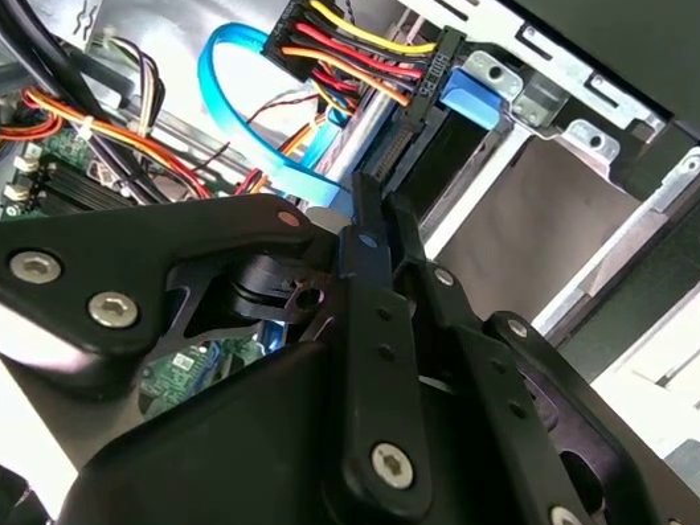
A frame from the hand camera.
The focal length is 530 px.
Can you tell if the spot at pixel (320,521) is closer to the camera than the spot at pixel (123,7)? True or false?
true
Tell me if the spot at pixel (311,303) is nearer to the camera than 20 centimeters. True or false?
true
Measure how far the spot at pixel (311,303) and the spot at pixel (28,456) are from each other.
~5.8 centimeters
Does the camera see the spot at pixel (28,456) from a shorter distance than the spot at pixel (564,242)? True or false?
true
